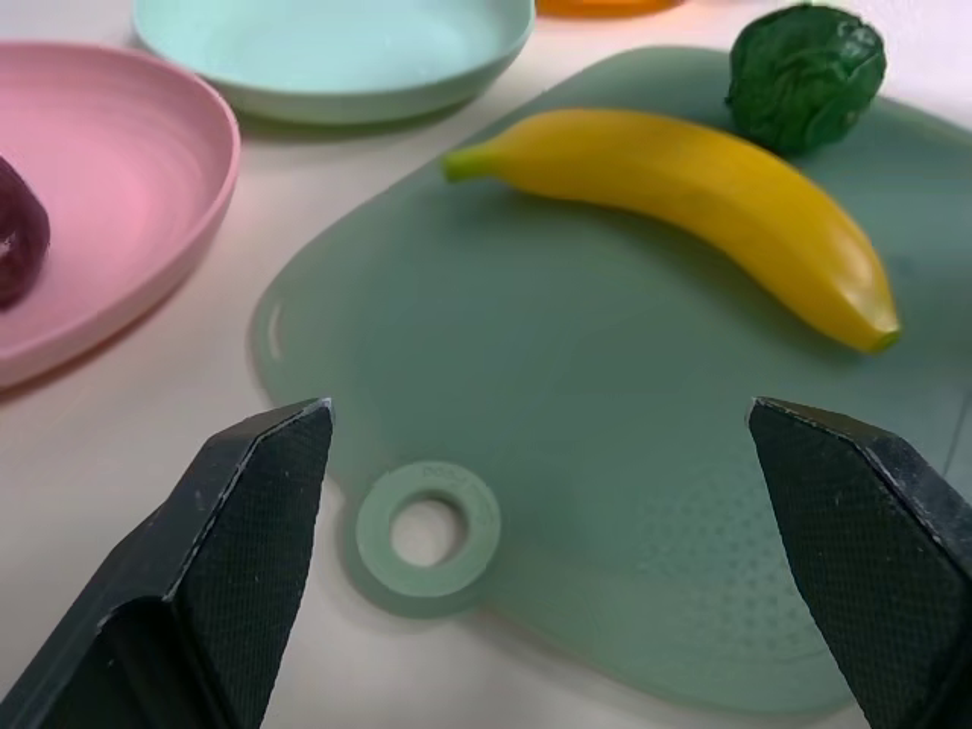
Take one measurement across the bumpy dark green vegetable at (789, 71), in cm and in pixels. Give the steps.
Physical span ≈ 5.9 cm
Edge pixels: (734, 43), (865, 109)
Span in the image = √((865 − 734)² + (109 − 43)²) = 147 px
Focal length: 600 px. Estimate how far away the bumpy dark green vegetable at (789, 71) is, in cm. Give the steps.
Distance from the camera = focal length × physical span ÷ span in the image = 600 × 5.9 ÷ 147 = 24.1 cm
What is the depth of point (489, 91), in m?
0.293
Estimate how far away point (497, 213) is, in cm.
22.6
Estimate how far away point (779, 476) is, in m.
0.091
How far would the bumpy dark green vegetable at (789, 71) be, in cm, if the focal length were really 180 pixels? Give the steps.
Distance from the camera = focal length × physical span ÷ span in the image = 180 × 5.9 ÷ 147 = 7.2 cm
